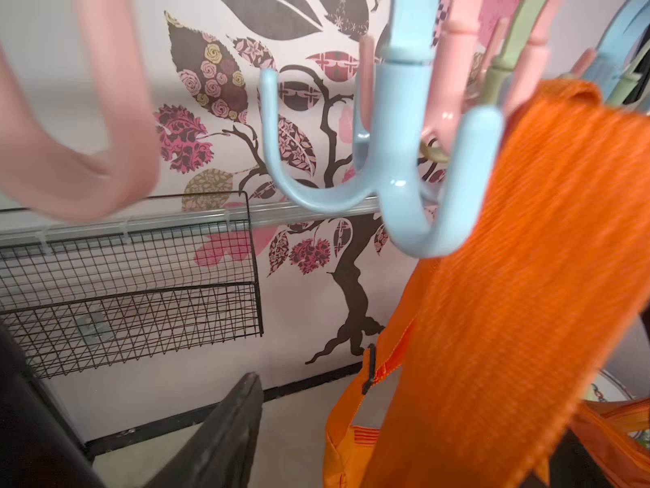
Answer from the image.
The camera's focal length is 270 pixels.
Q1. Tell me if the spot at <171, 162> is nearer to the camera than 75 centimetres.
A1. yes

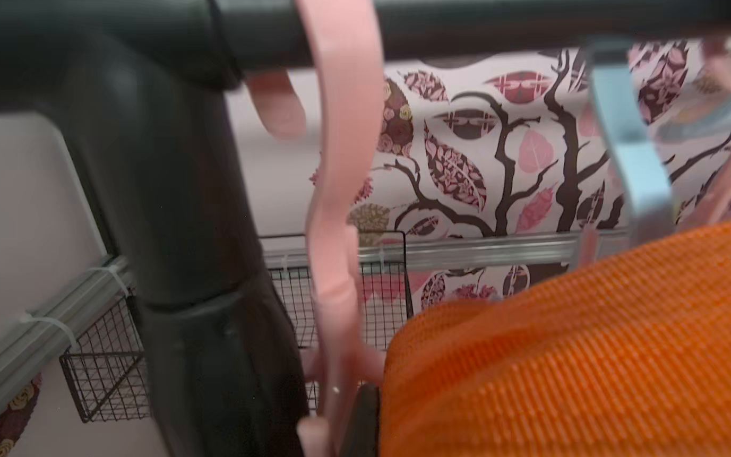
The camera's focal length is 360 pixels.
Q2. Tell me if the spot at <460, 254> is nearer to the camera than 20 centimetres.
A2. no

